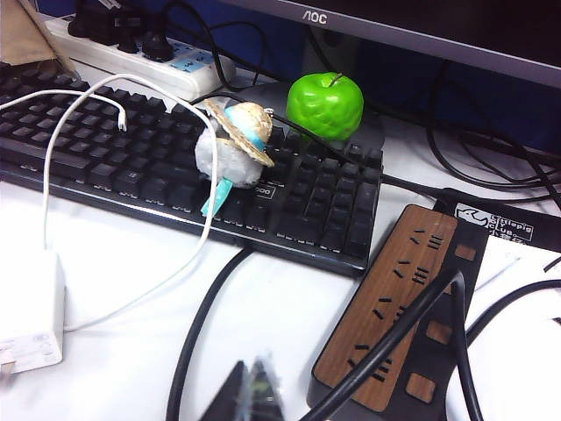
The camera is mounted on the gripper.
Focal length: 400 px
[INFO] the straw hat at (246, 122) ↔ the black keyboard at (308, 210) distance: 8 centimeters
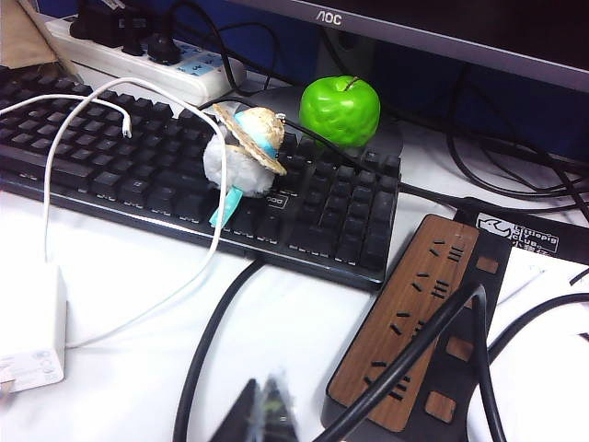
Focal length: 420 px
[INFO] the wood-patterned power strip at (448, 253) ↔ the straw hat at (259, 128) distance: 17 centimeters
